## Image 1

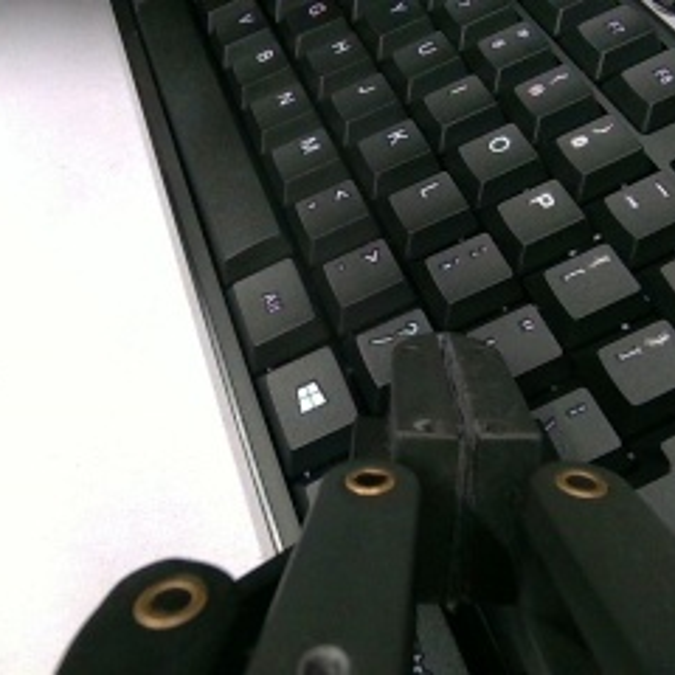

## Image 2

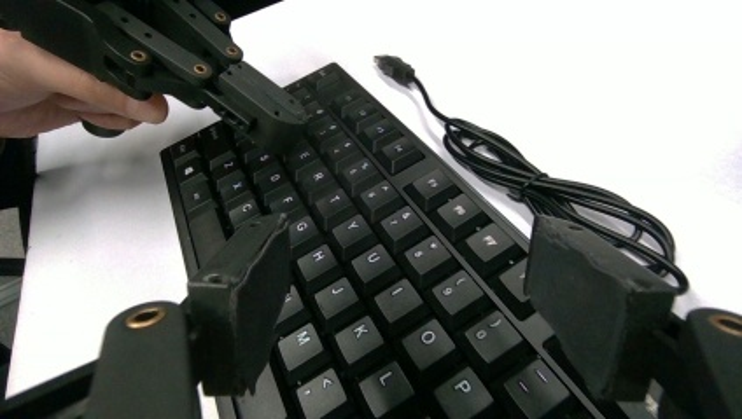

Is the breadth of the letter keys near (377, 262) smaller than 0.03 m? yep
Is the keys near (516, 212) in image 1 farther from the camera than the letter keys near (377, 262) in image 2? nope
